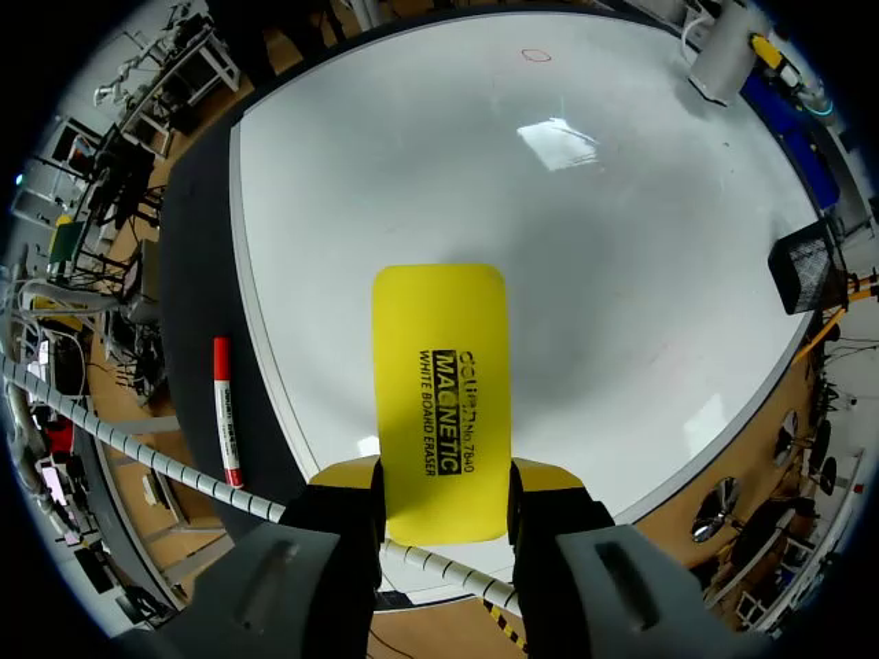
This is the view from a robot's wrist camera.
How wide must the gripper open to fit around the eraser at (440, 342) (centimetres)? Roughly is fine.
Roughly 4 cm.
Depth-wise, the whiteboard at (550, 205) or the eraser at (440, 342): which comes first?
The eraser, I think.
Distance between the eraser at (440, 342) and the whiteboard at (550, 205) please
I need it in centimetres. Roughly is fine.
Straight line: 15 cm.
